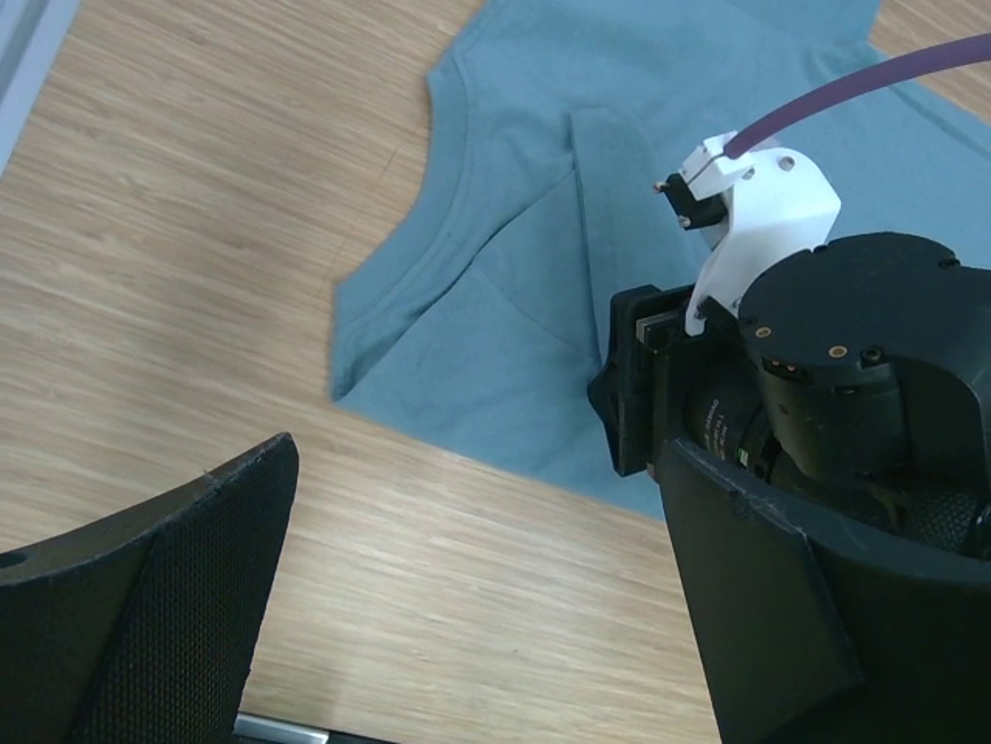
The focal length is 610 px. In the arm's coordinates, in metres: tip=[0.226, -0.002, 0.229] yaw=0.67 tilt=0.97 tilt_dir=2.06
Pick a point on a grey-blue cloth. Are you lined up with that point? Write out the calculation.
Grey-blue cloth: at (573, 101)
Spot straight below the gripper: (394, 432)
Error right in the picture: about 0.114 m
Error up in the picture: about 0.215 m
Picture right, in the arm's axes = (cos(yaw), sin(yaw)) = (cos(0.67), sin(0.67)) = (0.784, 0.621)
Picture up, in the arm's axes = (-sin(yaw), cos(yaw)) = (-0.621, 0.784)
Move = error right * picture right + error up * picture up = 0.114 * (0.784, 0.621) + 0.215 * (-0.621, 0.784) = (-0.044, 0.239) m
Goal = tip + move = (0.226, -0.002) + (-0.044, 0.239) = (0.182, 0.237) m
Length of the move = sqrt((-0.044)^2 + 0.239^2) = 0.243 m
Lined up (within 0.02 m)? 0.243 >= 0.02, so no
